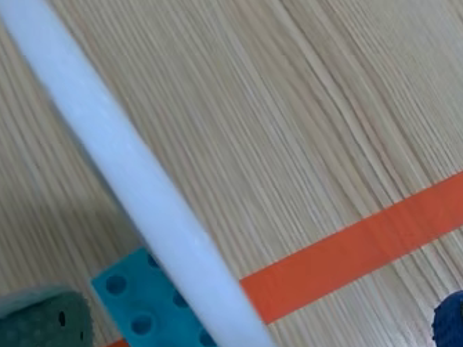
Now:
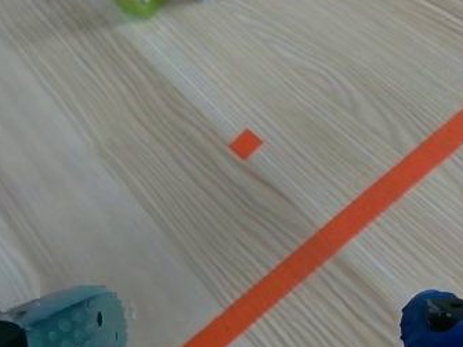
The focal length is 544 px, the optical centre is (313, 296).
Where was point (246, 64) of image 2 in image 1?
out of view
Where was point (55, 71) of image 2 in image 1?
out of view
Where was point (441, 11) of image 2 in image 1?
[309, 54]
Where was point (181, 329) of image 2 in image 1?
out of view
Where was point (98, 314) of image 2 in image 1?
on the gripper
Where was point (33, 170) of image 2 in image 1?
out of view
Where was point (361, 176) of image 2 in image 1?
hidden
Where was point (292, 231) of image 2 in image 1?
out of view
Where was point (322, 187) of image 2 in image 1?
out of view
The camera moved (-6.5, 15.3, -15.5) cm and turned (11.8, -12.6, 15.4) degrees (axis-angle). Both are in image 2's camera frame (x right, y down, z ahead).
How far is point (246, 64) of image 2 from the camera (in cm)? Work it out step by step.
Match in image 1: out of view, so can't triangulate
Depth ≈ 41.7 cm
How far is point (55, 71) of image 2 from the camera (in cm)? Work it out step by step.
Match in image 1: out of view, so can't triangulate
Depth ≈ 46.4 cm
